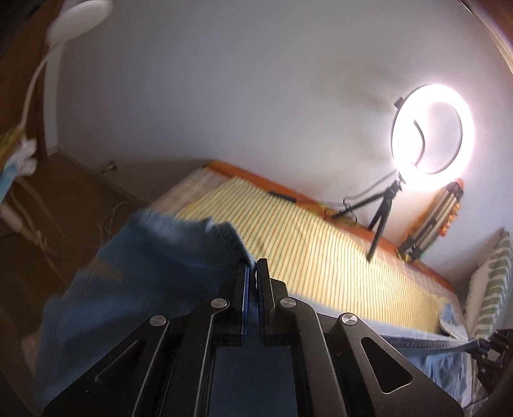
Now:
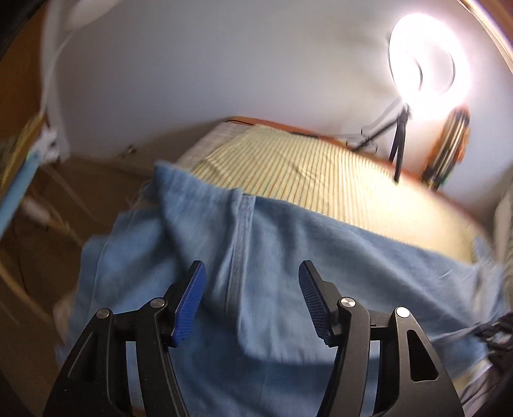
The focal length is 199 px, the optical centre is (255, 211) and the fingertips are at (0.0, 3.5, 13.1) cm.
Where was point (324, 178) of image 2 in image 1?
[289, 261]
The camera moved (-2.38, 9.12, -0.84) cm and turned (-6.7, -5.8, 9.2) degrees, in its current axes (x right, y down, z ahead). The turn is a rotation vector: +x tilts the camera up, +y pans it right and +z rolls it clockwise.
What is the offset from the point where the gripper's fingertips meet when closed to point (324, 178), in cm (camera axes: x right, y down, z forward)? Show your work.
Match in image 1: (289, 261)
Lens distortion: small
With the camera's turn undone = (289, 261) rotated by (6.7, 5.8, -9.2) degrees = (315, 230)
Shift in y = 230 - 178 = 52 px
Pixels from centre = 230 - 211 = 19 px
Depth = (focal length × move down - pixels from centre × move ahead) / shift = (199 × 9.12 - 19 × (-0.84)) / 52 = (1814.88 - (-15.96)) / 52 = 1830.84 / 52 = 35.2 cm
Right of the camera ≈ 13.1 cm
Down from the camera ≈ -6.2 cm
Offset = (right, down, depth) - fingertips = (13.1, -6.2, 35.2) - (0.0, 3.5, 13.1) = (13.1, -9.7, 22.1) cm
Between the fingers? no
